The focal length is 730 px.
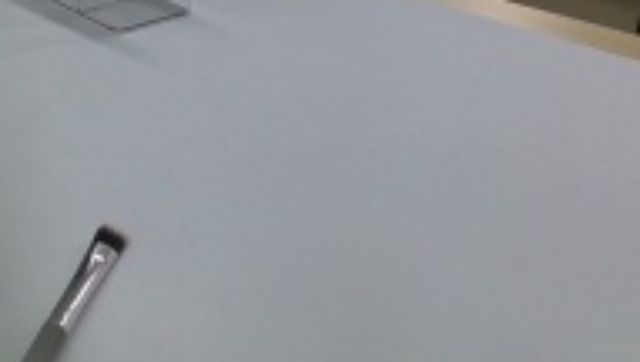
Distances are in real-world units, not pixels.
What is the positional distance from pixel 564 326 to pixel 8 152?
0.220 metres

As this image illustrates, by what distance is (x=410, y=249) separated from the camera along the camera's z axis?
0.865 ft

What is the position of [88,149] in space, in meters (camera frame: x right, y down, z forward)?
(-0.099, -0.013, 0.302)

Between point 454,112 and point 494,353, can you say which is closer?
point 494,353

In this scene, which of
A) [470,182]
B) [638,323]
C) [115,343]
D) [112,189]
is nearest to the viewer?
[115,343]

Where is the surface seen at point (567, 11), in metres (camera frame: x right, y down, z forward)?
(0.509, -0.353, 1.543)

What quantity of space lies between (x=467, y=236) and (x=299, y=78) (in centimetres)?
14.2

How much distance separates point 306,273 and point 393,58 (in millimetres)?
193

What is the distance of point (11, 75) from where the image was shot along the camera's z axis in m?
0.357

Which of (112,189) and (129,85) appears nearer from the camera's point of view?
(112,189)

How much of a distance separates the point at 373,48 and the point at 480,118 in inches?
3.64

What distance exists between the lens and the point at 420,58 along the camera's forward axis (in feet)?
1.346

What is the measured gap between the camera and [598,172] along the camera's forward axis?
31.8cm

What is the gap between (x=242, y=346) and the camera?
0.715 ft

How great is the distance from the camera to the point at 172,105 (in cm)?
34.1

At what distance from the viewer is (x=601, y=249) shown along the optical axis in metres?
0.273

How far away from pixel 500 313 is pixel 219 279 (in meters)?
0.089

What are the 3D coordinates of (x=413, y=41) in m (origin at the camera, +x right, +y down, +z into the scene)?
(0.054, -0.082, 0.429)

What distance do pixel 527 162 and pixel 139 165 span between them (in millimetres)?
164

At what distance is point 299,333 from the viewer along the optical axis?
224mm

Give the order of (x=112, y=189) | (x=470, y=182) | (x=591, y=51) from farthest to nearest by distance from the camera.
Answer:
(x=591, y=51) > (x=470, y=182) > (x=112, y=189)

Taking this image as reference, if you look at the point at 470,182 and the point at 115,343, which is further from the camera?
the point at 470,182

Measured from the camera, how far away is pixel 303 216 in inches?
10.82
